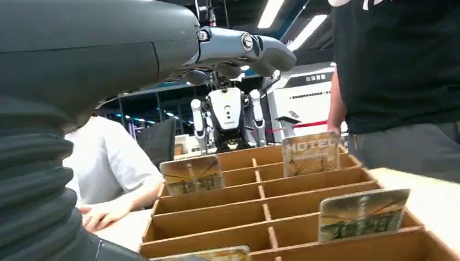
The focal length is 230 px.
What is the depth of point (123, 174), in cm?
66.8
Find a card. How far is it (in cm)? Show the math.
Pixel: (192, 175)
Endpoints: (165, 179), (220, 170)
Span in pixels = √((220 - 165)² + (179 - 170)²) = 56 px
Physical span ≈ 5.0 cm
Distance from the camera = focal length · physical span / span in pixels = 230 · 5.0 / 56 = 20.5 cm
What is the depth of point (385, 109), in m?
0.531
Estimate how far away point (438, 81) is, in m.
0.456
